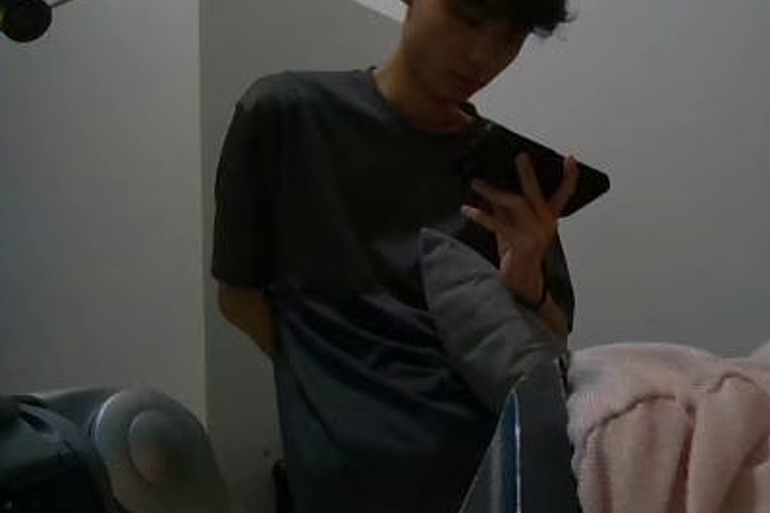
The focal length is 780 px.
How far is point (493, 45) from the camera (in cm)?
88.1
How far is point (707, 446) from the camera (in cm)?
8.1
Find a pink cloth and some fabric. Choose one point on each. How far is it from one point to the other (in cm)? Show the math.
Pink cloth: pixel (718, 467), depth ≈ 7.8 cm
Fabric: pixel (495, 338), depth ≈ 86.5 cm
Offset in the image plane ≈ 6.0 cm
Depth offset = 86.5 − 7.8 = 78.7 cm
Straight-line distance = √(offset in the image plane² + depth offset²) = √(6.0² + 78.7²) = 78.9 cm
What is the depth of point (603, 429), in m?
0.082
